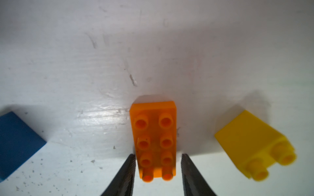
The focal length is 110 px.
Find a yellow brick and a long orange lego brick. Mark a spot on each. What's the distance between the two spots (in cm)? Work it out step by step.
Yellow brick: pixel (251, 144), depth ≈ 7.1 cm
Long orange lego brick: pixel (153, 135), depth ≈ 7.8 cm
Offset across the image ≈ 6.3 cm
Depth offset = 7.8 − 7.1 = 0.7 cm
Straight-line distance = √(offset across the image² + depth offset²) = √(6.3² + 0.7²) = 6.3 cm
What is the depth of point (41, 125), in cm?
8.4
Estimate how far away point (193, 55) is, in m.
0.07
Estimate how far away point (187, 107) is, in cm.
8.6
